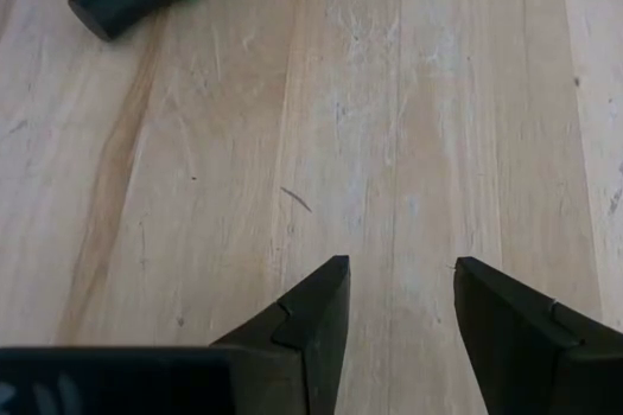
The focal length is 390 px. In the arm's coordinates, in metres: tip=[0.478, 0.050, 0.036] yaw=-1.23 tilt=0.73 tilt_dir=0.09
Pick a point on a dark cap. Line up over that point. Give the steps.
Dark cap: at (108, 7)
Where the gripper would land: (373, 284)
Offset right in the image ≈ -0.097 m
Offset up in the image ≈ 0.086 m
Image right, in the arm's axes = (cos(yaw), sin(yaw)) = (cos(-1.23), sin(-1.23)) = (0.334, -0.942)
Image up, in the arm's axes = (-sin(yaw), cos(yaw)) = (0.942, 0.334)
Move = offset right · image right + offset up · image up = -0.097 · (0.334, -0.942) + 0.086 · (0.942, 0.334) = (0.049, 0.120) m
New position = tip + move = (0.478, 0.050) + (0.049, 0.120) = (0.527, 0.170) m
Length of the move = √(0.049² + 0.120²) = 0.130 m
Lined up before the move (within 0.02 m)? 0.130 ≥ 0.02, so no
